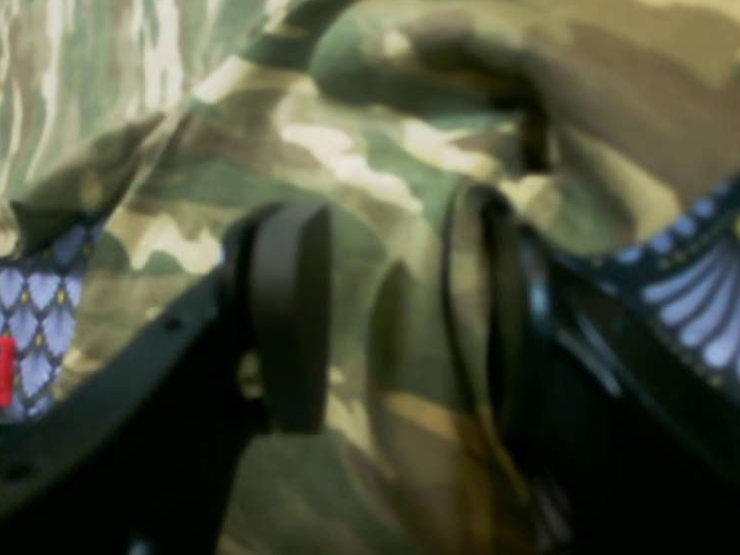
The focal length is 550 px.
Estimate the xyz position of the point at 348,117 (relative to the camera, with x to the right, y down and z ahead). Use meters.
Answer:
(-0.005, -0.036, 0.125)

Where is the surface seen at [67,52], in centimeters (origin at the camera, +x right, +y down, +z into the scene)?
(-12.8, -9.5, 23.9)

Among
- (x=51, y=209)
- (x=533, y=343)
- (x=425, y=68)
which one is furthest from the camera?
(x=51, y=209)

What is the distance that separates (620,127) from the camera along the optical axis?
0.096 meters

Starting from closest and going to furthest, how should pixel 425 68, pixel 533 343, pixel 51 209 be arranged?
1. pixel 533 343
2. pixel 425 68
3. pixel 51 209

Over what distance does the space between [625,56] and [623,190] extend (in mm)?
27

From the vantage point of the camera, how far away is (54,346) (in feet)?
0.843

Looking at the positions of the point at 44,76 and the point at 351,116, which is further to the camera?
the point at 44,76

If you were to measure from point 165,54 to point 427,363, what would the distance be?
153mm

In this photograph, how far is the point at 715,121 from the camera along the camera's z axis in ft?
0.294

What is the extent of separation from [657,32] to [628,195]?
0.032m

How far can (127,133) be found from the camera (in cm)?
20.2

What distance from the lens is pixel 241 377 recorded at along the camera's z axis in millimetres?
91

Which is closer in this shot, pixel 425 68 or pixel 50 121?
pixel 425 68

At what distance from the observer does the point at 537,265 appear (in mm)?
84

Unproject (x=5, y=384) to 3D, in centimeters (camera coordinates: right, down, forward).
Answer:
(-17.9, 5.3, 27.7)

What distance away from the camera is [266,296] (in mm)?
84

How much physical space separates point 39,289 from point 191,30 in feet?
0.525

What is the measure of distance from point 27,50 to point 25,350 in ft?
0.470

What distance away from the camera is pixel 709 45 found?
0.299ft

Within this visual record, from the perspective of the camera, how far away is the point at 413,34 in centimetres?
10.9

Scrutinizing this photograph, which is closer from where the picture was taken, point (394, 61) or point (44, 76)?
point (394, 61)

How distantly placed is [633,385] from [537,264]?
25 mm
